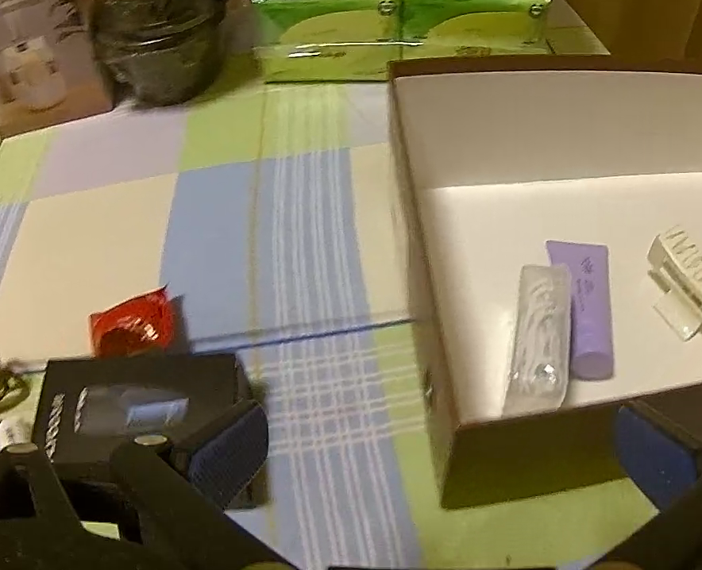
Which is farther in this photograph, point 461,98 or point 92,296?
point 92,296

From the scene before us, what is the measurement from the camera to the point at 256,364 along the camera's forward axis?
1.201 feet

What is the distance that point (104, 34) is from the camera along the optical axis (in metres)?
0.46

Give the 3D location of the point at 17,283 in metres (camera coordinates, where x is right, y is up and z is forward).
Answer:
(-0.264, -0.001, 0.415)

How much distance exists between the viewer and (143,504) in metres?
0.08

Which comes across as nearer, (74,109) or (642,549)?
(642,549)

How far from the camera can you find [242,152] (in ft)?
1.59

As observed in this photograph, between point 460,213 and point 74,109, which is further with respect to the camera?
point 74,109

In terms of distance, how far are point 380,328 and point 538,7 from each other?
12.20 inches

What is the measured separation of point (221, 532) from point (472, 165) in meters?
0.39

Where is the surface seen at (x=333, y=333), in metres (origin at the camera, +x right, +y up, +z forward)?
(-0.012, -0.031, 0.377)

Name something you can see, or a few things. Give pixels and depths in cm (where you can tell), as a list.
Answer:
- clear floss-pick packet [541, 339]
- checked tabletop [312, 236]: 42.4 cm
- cream hair clip [696, 286]: 32.5 cm
- lilac plastic tube [582, 308]
- small black carton [136, 406]: 30.5 cm
- red foil sachet [133, 321]: 35.7 cm

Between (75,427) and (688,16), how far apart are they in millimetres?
905

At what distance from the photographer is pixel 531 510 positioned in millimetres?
295

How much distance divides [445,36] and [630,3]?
1.326ft

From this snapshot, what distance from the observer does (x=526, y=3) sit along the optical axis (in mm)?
452

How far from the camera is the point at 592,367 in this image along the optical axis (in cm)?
32.8

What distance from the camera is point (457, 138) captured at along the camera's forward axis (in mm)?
403
